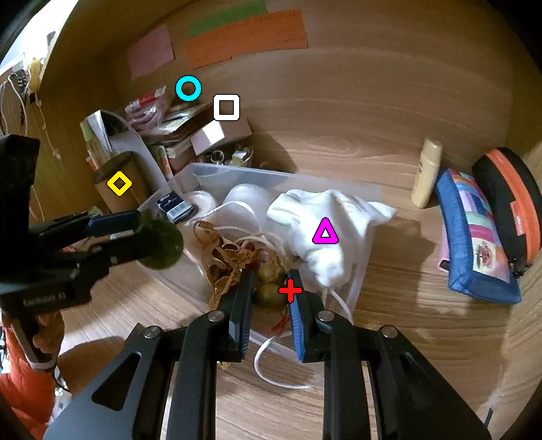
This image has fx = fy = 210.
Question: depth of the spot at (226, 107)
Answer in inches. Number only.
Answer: 12.2

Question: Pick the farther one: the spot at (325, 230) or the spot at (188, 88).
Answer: spot at (188, 88)

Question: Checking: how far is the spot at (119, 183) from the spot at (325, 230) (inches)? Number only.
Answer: 12.7

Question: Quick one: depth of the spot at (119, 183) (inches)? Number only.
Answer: 10.6

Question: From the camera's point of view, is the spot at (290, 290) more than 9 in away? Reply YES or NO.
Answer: NO

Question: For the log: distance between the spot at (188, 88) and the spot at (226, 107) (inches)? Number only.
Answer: 3.6

